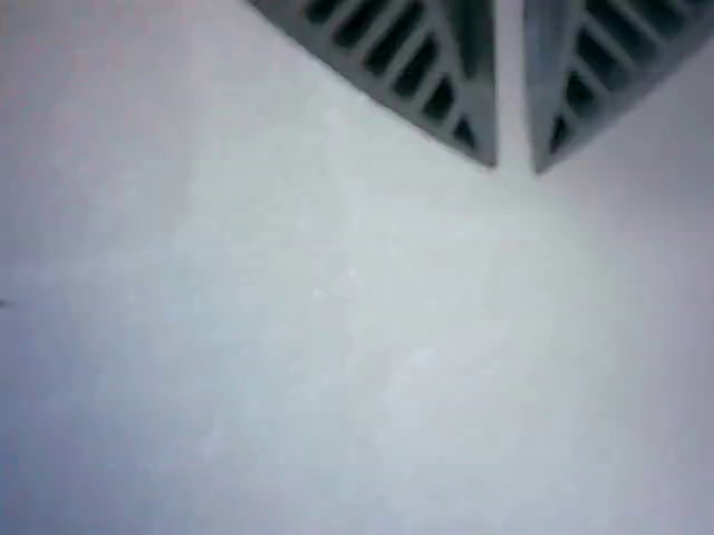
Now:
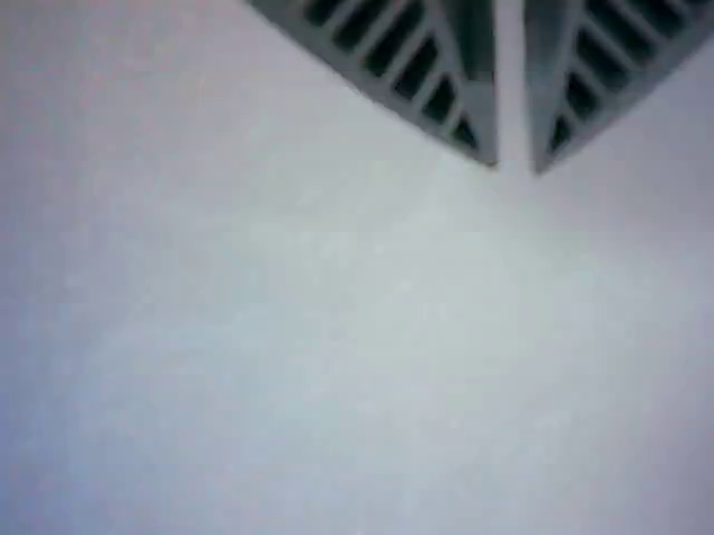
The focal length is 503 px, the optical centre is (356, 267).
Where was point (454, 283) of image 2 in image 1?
[349, 287]
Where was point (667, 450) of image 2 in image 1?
[584, 385]
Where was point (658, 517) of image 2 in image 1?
[592, 452]
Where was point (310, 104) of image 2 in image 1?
[177, 160]
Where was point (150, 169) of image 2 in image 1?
[42, 267]
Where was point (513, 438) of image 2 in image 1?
[439, 417]
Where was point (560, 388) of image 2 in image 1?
[470, 356]
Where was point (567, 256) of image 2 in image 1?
[445, 230]
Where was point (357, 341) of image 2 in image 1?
[273, 371]
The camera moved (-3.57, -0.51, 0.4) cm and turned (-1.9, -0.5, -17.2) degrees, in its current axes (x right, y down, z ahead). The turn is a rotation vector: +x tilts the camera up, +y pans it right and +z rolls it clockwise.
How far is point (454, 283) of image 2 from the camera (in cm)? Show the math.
Same point in image 1: (349, 287)
Lens distortion: small
Corrected for the turn = (349, 287) rotated by (1.9, 0.5, 17.2) degrees = (350, 268)
Disparity in x = 350 - 454 = -104 px
Pixels from centre = 350 - 356 = -6 px
Depth = (focal length * move right - pixels from centre * move ahead) / disparity = (503 * (-3.57) - (-6) * 0.4) / (-104) = (-1795.71 - (-2.4)) / (-104) = -1793.31 / (-104) = 17.2 cm
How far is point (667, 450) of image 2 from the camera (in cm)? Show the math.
Same point in image 1: (584, 385)
Lens distortion: small
Corrected for the turn = (584, 385) rotated by (1.9, 0.5, 17.2) degrees = (545, 430)
Disparity in x = 545 - 667 = -122 px
Pixels from centre = 545 - 356 = 189 px
Depth = (focal length * move right - pixels from centre * move ahead) / disparity = (503 * (-3.57) - 189 * 0.4) / (-122) = (-1795.71 - 75.6) / (-122) = -1871.31 / (-122) = 15.3 cm
